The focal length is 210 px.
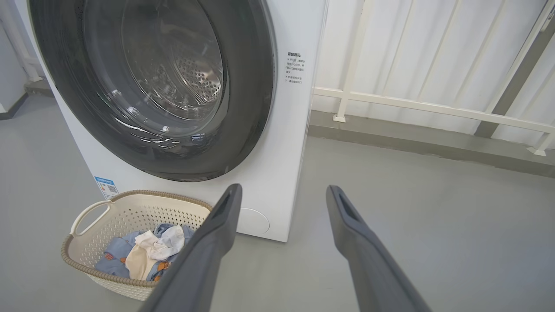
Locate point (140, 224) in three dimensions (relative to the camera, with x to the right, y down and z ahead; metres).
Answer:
(-0.370, 0.185, 0.566)

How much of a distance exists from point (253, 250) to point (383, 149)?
84.5 centimetres

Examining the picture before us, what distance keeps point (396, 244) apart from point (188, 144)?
24.31 inches

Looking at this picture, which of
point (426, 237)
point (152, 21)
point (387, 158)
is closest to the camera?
point (152, 21)

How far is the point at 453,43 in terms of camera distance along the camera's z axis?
0.935 meters

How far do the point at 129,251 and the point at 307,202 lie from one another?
0.505 meters

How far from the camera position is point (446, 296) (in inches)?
19.19

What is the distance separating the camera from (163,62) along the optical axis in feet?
1.382

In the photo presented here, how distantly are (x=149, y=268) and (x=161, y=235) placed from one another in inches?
3.63

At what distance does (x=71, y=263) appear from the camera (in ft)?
1.205

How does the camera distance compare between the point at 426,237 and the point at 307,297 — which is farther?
the point at 426,237

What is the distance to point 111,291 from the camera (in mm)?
448

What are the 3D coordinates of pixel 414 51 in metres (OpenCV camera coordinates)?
(0.637, -0.486, 0.975)

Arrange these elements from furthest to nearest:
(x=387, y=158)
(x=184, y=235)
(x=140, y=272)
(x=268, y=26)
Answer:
(x=387, y=158) → (x=184, y=235) → (x=140, y=272) → (x=268, y=26)

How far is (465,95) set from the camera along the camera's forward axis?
1.039m

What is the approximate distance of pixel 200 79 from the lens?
42.3cm

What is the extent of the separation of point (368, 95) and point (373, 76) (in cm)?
9.8

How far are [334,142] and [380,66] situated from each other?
1.405ft

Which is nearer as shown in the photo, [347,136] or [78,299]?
[78,299]

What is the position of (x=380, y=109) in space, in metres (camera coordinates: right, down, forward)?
(0.583, -0.259, 1.201)

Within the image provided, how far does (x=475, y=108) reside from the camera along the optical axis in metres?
1.062

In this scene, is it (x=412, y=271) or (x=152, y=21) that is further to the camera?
(x=412, y=271)

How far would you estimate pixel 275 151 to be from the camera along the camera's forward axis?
41.7cm
